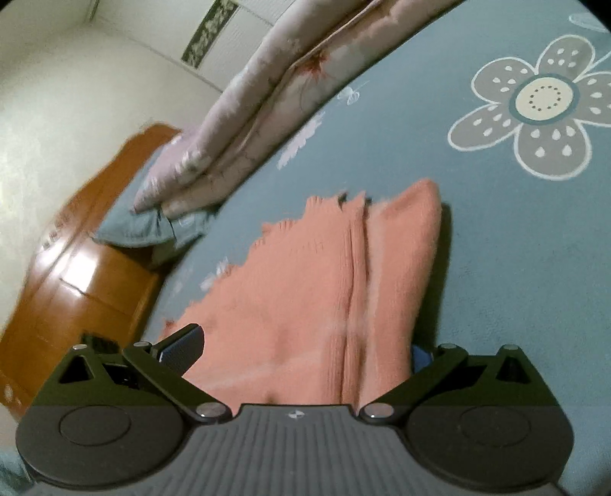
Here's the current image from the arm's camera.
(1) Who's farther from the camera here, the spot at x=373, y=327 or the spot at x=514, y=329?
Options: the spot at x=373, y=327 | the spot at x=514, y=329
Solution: the spot at x=373, y=327
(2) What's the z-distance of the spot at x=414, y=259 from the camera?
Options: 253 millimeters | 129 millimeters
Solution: 129 millimeters
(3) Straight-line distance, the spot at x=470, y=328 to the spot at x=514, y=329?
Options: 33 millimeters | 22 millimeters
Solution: 22 millimeters
